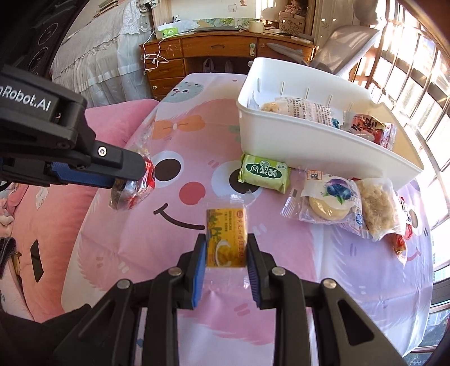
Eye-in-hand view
Q1. A gripper starting at the camera moves straight at a fixed speed. Which of the blueberry-printed wrapped biscuit or the small yellow packet at (225,242) takes less time to reach?
A1. the small yellow packet

Q2. Which has fewer pixel columns between it and the image's right edge: the blueberry-printed wrapped biscuit or the small yellow packet at (225,242)?
A2. the blueberry-printed wrapped biscuit

Q3. If this image were projected onto a see-through screen, is the blueberry-printed wrapped biscuit on the left or right for viewers behind the screen?
A3. left

Q4. If the two objects were slid sideways until they lined up along the camera's line of sight, which would be blocked from view, the small yellow packet at (225,242) or the blueberry-printed wrapped biscuit?
A4. the blueberry-printed wrapped biscuit

